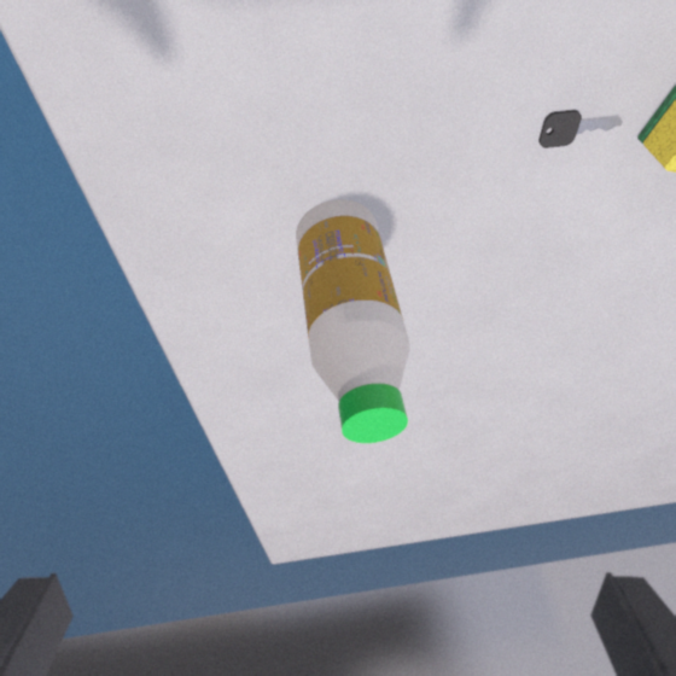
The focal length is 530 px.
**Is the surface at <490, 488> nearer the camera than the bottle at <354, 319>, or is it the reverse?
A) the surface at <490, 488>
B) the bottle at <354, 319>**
B

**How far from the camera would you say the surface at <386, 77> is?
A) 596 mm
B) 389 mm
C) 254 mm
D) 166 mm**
C

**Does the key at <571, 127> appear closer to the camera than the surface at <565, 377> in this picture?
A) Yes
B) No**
A

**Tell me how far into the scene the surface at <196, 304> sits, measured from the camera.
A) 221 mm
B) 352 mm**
B

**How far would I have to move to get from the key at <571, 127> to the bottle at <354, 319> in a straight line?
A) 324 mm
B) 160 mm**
B

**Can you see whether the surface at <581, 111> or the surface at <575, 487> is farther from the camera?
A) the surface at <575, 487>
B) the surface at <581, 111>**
A

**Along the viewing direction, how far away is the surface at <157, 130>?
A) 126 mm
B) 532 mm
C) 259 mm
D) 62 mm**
C

